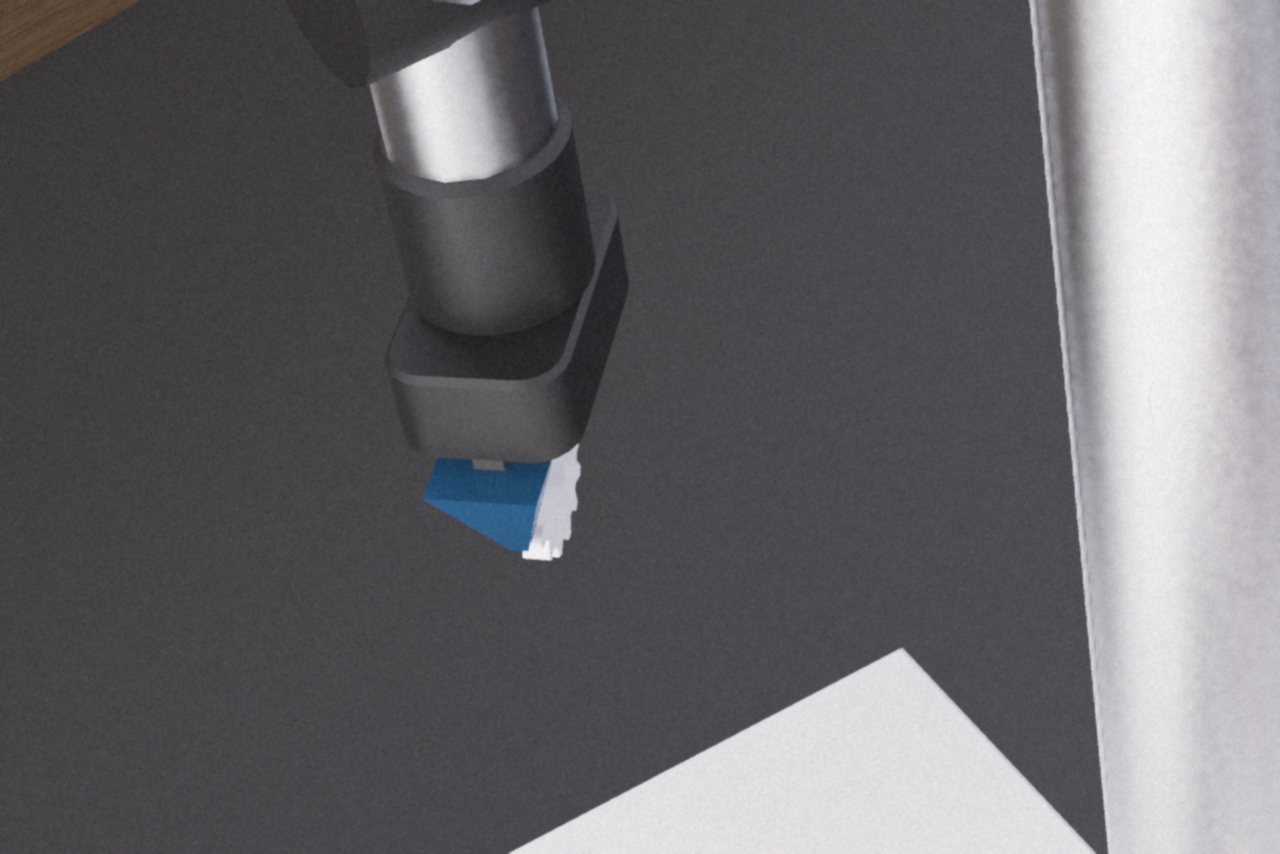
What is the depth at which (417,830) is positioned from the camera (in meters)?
1.888

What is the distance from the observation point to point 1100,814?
1.765 meters

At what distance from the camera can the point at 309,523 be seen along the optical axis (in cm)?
223.5

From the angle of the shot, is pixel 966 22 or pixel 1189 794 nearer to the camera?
pixel 1189 794

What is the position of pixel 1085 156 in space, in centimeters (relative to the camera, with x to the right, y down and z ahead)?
(6.5, -3.9, 32.2)

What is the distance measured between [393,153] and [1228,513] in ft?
1.136

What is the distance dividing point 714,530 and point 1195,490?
1767mm

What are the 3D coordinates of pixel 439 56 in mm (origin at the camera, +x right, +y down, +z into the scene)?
(-55, -102, 604)

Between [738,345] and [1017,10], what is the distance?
2.326 ft

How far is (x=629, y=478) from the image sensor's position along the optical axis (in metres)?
2.196

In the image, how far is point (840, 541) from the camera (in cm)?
206.8

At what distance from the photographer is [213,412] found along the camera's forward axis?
241.4cm

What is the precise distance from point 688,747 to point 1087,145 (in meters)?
1.616

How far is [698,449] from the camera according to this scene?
7.252 feet

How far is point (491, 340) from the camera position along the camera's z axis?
67.1 cm

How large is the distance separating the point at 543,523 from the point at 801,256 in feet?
5.659

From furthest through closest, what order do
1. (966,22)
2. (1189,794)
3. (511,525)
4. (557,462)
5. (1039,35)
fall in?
(966,22), (557,462), (511,525), (1189,794), (1039,35)

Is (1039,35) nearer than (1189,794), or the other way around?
(1039,35)

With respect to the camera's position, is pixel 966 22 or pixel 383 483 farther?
pixel 966 22

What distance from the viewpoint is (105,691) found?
2.098 meters

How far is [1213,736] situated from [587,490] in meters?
1.817

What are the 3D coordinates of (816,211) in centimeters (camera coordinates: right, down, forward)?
(20.0, -24.4, 249.5)

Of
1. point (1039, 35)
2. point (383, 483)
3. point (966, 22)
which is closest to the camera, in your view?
point (1039, 35)
